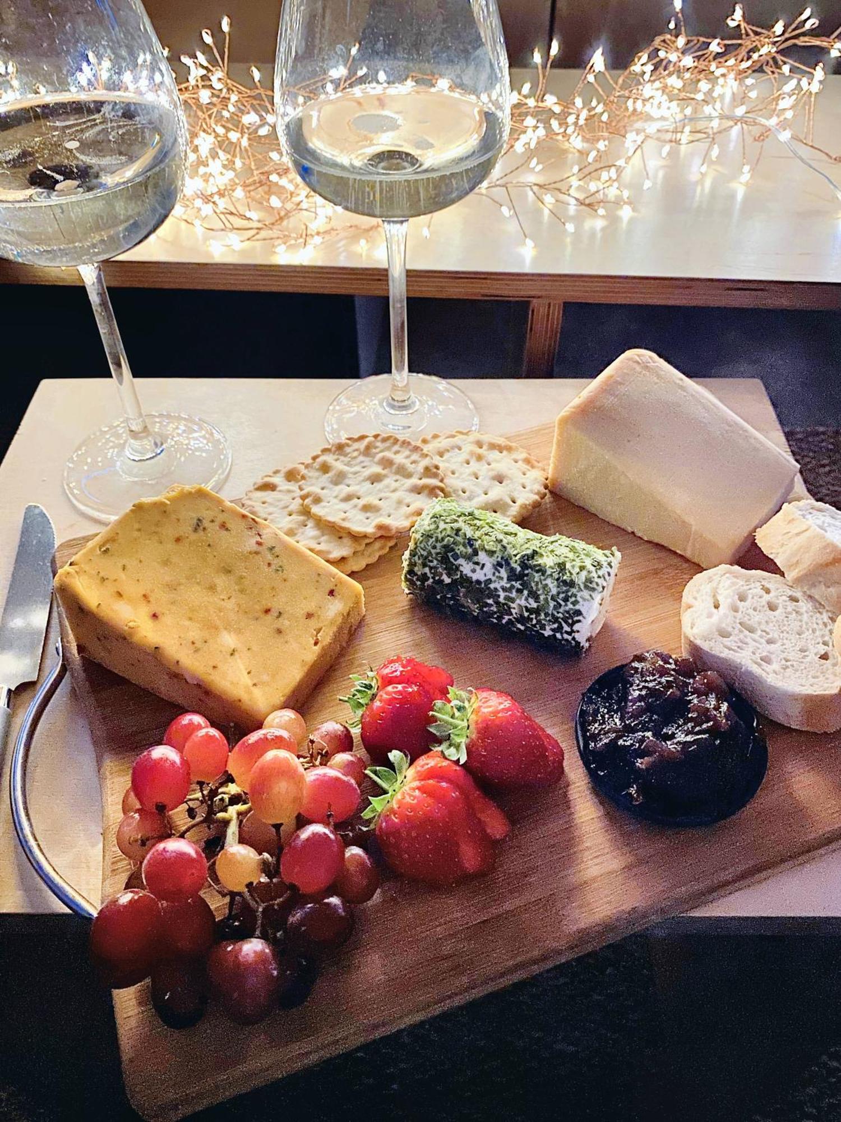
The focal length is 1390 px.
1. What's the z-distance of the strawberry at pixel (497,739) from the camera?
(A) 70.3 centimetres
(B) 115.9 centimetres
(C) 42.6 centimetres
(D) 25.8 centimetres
C
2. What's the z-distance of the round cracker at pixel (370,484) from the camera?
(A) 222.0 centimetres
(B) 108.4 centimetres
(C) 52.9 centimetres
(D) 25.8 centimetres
C
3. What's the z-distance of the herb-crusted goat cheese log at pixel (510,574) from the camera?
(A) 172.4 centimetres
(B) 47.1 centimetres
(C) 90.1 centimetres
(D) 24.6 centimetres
B
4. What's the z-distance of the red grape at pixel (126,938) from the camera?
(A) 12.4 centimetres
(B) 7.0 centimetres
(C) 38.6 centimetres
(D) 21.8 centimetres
C
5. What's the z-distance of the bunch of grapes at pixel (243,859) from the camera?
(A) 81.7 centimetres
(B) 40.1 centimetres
B
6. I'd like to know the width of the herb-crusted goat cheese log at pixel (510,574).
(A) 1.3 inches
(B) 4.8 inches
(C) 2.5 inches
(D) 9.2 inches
A
